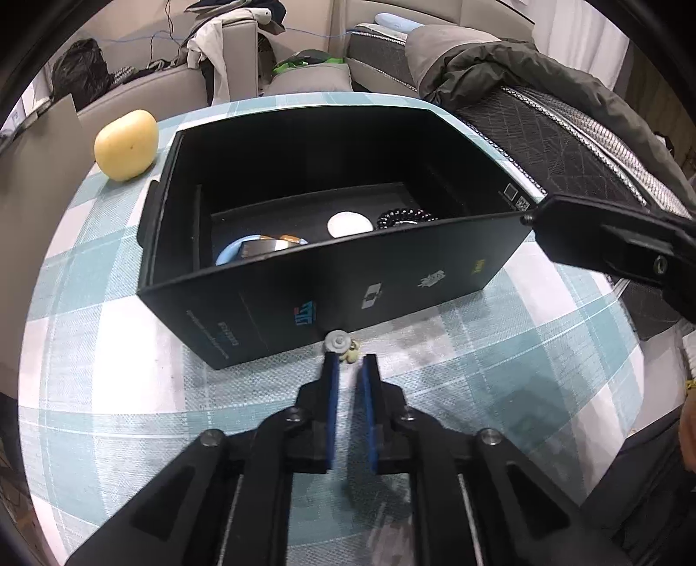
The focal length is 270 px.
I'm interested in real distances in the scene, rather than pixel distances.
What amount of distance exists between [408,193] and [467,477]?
7.91 inches

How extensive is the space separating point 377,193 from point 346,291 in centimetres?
13.0

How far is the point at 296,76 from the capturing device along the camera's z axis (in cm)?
99.6

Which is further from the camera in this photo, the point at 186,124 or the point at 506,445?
the point at 186,124

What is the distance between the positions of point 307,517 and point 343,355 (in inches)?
3.19

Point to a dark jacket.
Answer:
(522, 74)

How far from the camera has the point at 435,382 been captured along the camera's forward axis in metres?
0.129

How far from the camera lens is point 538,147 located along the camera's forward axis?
439 mm

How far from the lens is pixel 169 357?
0.117 meters

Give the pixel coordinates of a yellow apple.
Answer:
(126, 144)

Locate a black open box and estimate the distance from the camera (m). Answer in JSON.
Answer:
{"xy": [279, 301], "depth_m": 0.087}

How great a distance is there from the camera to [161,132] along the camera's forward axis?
0.830 ft

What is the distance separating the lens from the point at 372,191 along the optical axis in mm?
199

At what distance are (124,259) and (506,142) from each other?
79.4 centimetres

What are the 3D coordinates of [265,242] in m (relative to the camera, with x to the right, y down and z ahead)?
(-0.041, -0.027, 0.128)

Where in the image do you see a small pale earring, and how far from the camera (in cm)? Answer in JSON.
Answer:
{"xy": [342, 346], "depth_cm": 12.3}

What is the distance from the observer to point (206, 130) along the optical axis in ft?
0.382

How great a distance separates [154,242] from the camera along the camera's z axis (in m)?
0.069

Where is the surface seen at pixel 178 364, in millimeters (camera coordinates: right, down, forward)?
(-88, 35, 116)

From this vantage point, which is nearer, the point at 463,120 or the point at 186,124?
the point at 186,124
